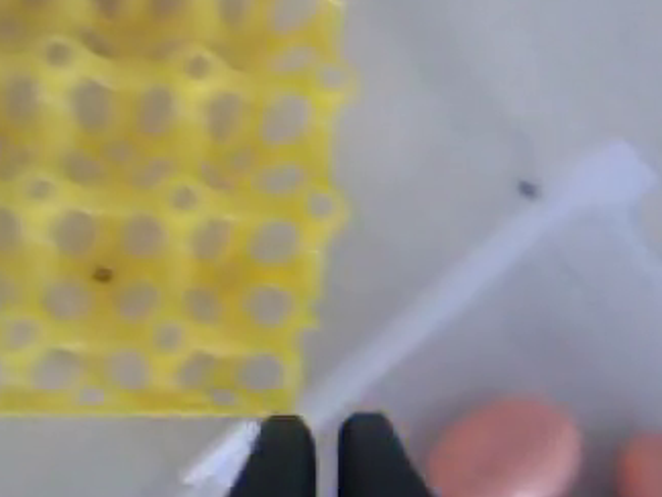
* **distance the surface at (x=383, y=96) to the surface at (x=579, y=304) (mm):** 119
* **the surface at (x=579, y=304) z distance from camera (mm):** 418
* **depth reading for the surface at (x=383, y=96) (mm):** 415
